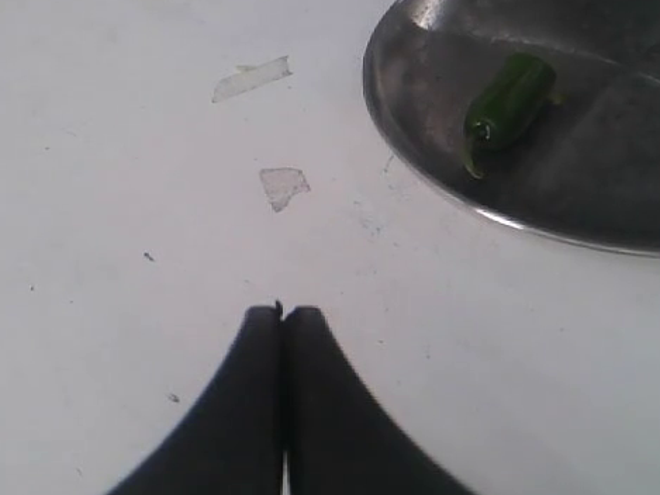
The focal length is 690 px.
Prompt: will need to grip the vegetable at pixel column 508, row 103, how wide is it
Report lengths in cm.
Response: roughly 2.5 cm

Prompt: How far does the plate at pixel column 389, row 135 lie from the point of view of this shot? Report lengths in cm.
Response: That's 32.8 cm.

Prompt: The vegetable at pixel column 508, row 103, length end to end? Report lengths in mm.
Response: Maybe 59 mm.

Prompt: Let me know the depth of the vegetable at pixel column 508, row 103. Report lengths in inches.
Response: The depth is 12.0 in.

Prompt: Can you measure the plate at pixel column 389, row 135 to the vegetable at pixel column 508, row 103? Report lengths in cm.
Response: About 5.5 cm, straight-line.

